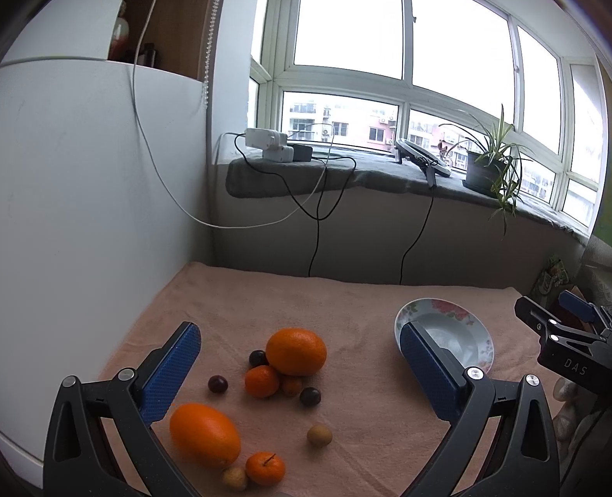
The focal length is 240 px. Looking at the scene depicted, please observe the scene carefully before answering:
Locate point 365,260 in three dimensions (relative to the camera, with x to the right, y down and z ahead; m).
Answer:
(0.148, 0.029, 0.579)

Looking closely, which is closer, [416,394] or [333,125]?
[416,394]

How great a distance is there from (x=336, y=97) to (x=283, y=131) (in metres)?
0.345

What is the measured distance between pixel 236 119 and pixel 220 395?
677 mm

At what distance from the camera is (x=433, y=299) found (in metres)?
0.365

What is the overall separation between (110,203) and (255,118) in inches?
40.07

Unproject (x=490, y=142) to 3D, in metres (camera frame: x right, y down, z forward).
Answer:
(0.577, -0.334, 0.520)

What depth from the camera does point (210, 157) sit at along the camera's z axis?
0.499m

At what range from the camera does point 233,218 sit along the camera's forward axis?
0.560 m

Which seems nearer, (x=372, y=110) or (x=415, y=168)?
(x=415, y=168)

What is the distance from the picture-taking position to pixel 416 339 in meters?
0.088

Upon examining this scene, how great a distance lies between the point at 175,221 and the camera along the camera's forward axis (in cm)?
40.3

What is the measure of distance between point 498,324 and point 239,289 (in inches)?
20.26

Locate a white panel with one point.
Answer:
(92, 229)

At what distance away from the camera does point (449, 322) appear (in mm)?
339

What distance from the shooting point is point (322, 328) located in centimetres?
34.4

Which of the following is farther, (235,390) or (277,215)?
(277,215)

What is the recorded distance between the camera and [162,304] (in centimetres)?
33.9
